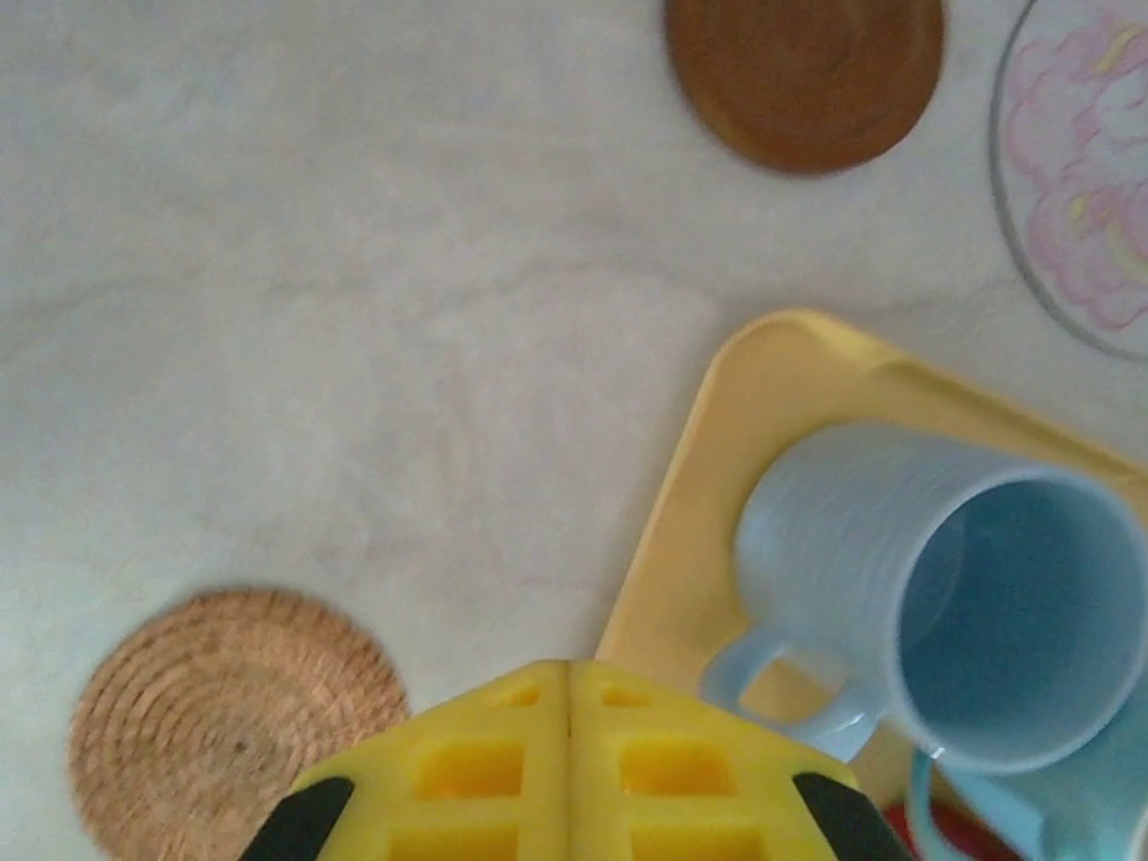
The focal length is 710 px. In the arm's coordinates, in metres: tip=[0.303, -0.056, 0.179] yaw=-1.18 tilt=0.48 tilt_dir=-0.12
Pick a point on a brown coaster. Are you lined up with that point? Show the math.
Brown coaster: at (244, 686)
Where the gripper would land: (454, 516)
Error right in the image ≈ -0.070 m
Error up in the image ≈ -0.054 m
Image right, in the arm's axes = (cos(yaw), sin(yaw)) = (cos(-1.18), sin(-1.18)) = (0.381, -0.925)
Image up, in the arm's axes = (-sin(yaw), cos(yaw)) = (0.925, 0.381)
Move = error right * image right + error up * image up = -0.070 * (0.381, -0.925) + (-0.054) * (0.925, 0.381) = (-0.077, 0.044) m
New position = tip + move = (0.303, -0.056) + (-0.077, 0.044) = (0.226, -0.012) m
Length of the move = sqrt((-0.077)^2 + 0.044^2) = 0.089 m
Lined up (within 0.02 m)? 0.089 >= 0.02, so no
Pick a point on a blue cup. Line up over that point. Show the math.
Blue cup: at (965, 578)
Where the gripper would land: (454, 516)
Error right in the image ≈ 0.196 m
Error up in the image ≈ -0.030 m
Image right, in the arm's axes = (cos(yaw), sin(yaw)) = (cos(-1.18), sin(-1.18)) = (0.381, -0.925)
Image up, in the arm's axes = (-sin(yaw), cos(yaw)) = (0.925, 0.381)
Move = error right * image right + error up * image up = 0.196 * (0.381, -0.925) + (-0.030) * (0.925, 0.381) = (0.047, -0.193) m
New position = tip + move = (0.303, -0.056) + (0.047, -0.193) = (0.350, -0.249) m
Length of the move = sqrt(0.047^2 + (-0.193)^2) = 0.199 m
Already lined up (within 0.02 m)? 0.199 >= 0.02, so no
